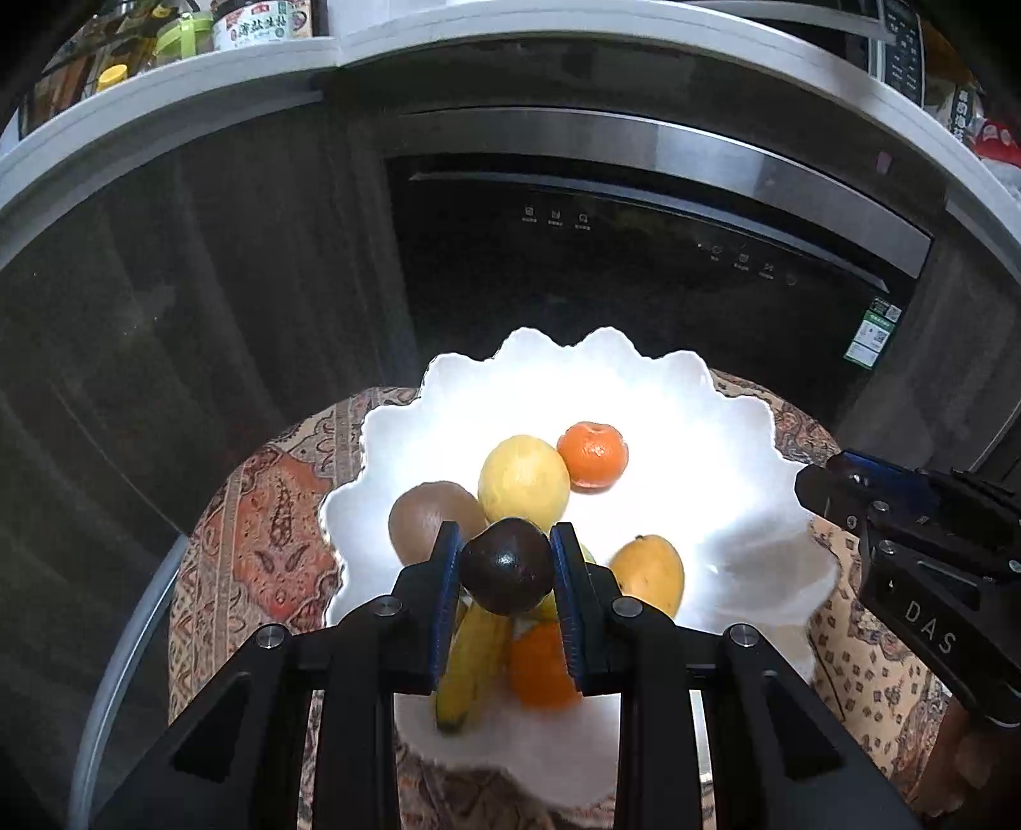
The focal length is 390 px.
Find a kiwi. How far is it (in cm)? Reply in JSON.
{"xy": [424, 513], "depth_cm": 19.2}
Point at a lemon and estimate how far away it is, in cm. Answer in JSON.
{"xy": [523, 477], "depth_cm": 21.1}
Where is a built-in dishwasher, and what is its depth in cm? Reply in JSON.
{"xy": [637, 255], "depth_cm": 34.5}
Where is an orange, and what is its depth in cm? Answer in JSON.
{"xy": [538, 664], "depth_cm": 16.0}
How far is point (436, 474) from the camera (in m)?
0.245
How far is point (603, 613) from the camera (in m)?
0.080
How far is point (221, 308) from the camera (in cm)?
28.3
